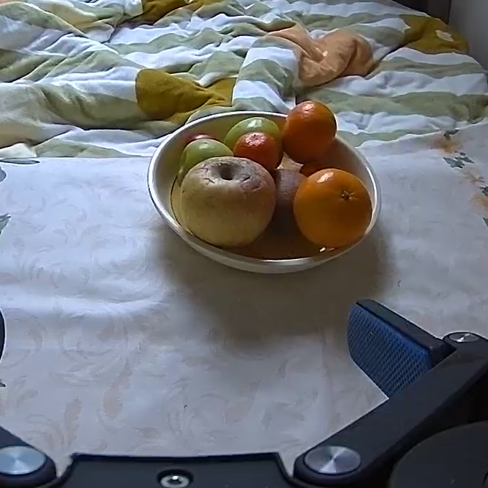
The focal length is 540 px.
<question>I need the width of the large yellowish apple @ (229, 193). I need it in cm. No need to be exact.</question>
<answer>Looks like 7 cm.</answer>
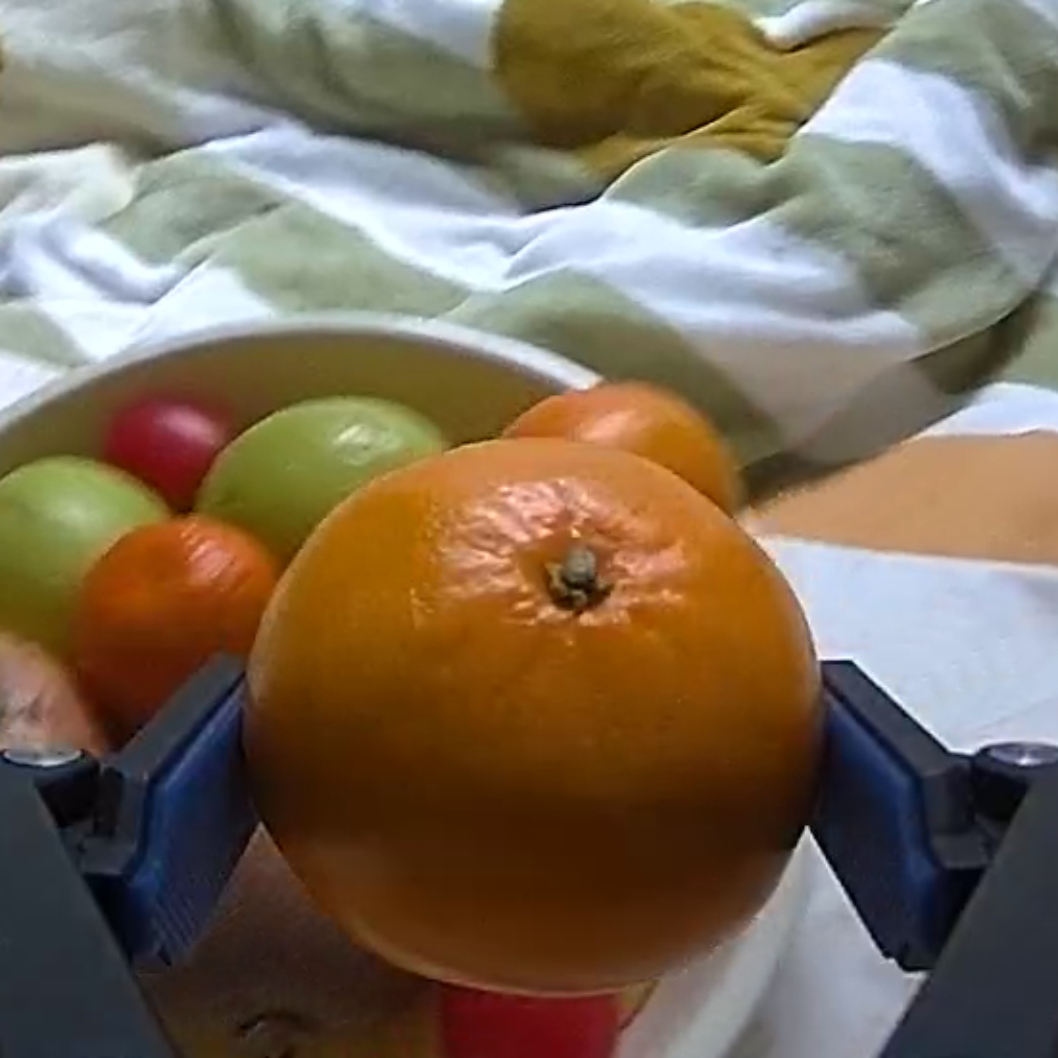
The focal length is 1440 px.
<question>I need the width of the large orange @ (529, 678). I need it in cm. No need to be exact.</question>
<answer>Looks like 5 cm.</answer>
